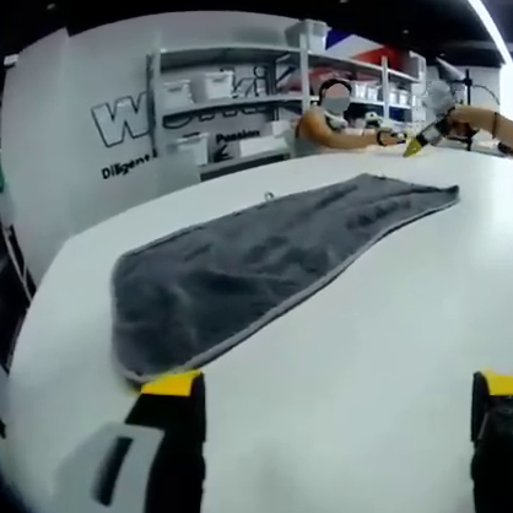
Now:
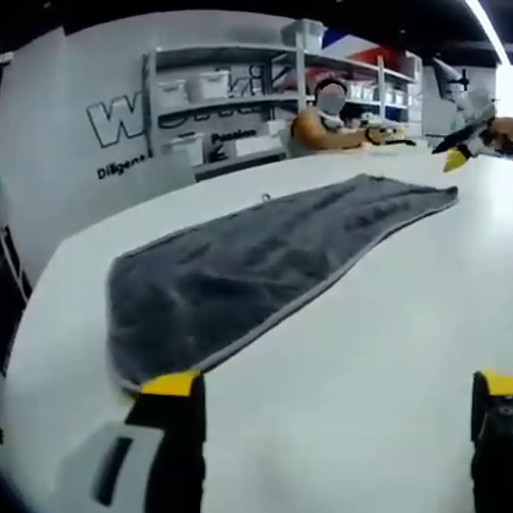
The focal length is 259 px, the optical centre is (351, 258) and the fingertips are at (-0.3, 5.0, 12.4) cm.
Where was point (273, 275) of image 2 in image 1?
[274, 271]
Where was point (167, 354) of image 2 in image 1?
[170, 346]
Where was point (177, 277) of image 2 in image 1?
[180, 274]
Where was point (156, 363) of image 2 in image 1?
[159, 356]
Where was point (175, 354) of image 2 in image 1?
[178, 347]
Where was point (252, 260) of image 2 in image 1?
[254, 257]
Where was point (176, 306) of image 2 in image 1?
[179, 301]
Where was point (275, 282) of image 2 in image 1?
[276, 278]
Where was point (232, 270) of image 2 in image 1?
[235, 267]
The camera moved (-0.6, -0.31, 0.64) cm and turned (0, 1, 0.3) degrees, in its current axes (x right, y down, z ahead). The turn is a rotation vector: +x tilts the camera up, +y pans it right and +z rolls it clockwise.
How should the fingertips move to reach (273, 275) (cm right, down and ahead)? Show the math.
In image 1: (274, 271)
Lens distortion: small
With the camera's turn undone = (274, 271) rotated by (0, -1, -0.3) degrees = (269, 271)
Parallax in x = 269 - 273 = -4 px, too small to triangulate
Estimated depth ≈ 28.4 cm
Right of the camera ≈ -8.9 cm
Down from the camera ≈ 2.0 cm
From the fingertips = (right, down, depth) - fingertips = (-8.9, 2.0, 28.4) - (-0.3, 5.0, 12.4) = (-8.6, -3.0, 16.0) cm
Between the fingers? no
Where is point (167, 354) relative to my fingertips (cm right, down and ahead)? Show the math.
In image 1: (170, 346)
Lens distortion: too large to triangulate
Estimated depth ≈ 17.8 cm
Right of the camera ≈ -16.6 cm
Down from the camera ≈ 8.7 cm
From the fingertips = (right, down, depth) - fingertips = (-16.6, 8.7, 17.8) - (-0.3, 5.0, 12.4) = (-16.3, 3.7, 5.4) cm
Between the fingers? no
